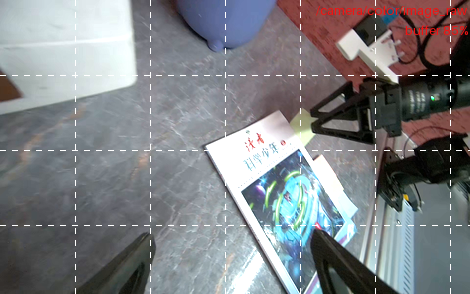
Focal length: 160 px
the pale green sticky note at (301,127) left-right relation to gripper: Right.
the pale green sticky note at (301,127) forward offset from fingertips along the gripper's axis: 30.4 cm.
